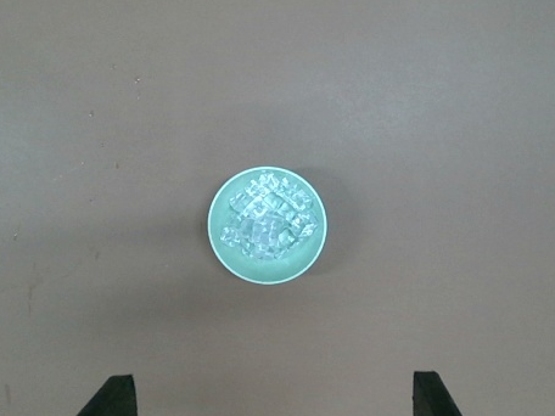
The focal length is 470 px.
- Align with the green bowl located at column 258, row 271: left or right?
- Left.
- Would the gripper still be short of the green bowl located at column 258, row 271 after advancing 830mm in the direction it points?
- No.
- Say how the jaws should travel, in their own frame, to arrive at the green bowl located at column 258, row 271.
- 41mm left; 58mm down; 386mm forward.
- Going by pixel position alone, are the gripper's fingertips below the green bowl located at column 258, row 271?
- Yes.
